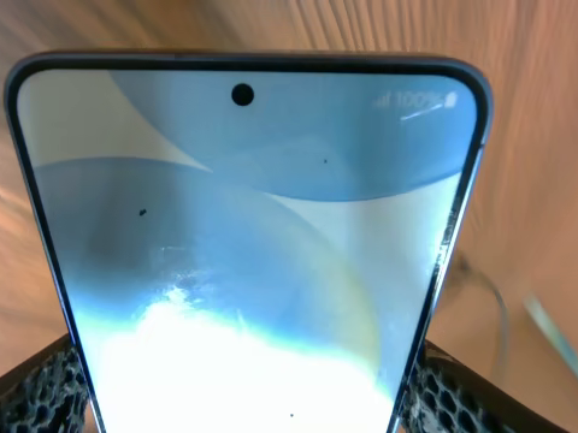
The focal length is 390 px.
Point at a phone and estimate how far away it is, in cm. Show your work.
Location: (249, 181)
Edges: (43, 242), (453, 242)
Apparent size = 453 - 43 = 410 px
Actual size ≈ 7.1 cm
Depth = focal length × actual size / apparent size = 390 × 7.1 / 410 = 6.8 cm
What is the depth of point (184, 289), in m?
0.072
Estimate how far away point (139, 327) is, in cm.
7.7
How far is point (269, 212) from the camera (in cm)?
6.4
